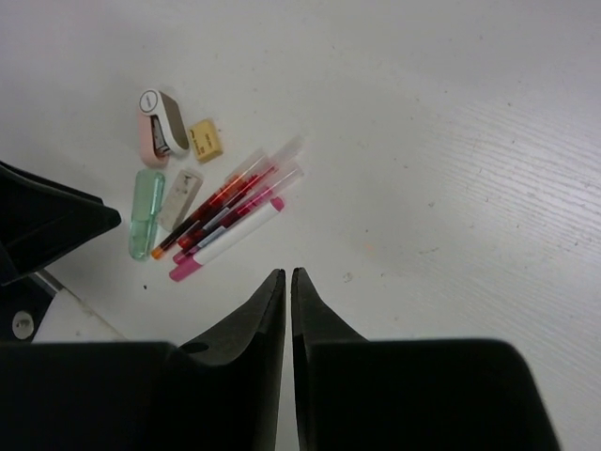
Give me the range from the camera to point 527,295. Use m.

approx. 0.250 m

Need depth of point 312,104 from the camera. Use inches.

approx. 12.3 in

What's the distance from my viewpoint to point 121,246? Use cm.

approx. 36.1 cm

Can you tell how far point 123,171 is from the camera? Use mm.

approx. 369 mm

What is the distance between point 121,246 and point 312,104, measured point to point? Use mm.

approx. 227 mm

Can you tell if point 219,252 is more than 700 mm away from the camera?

no

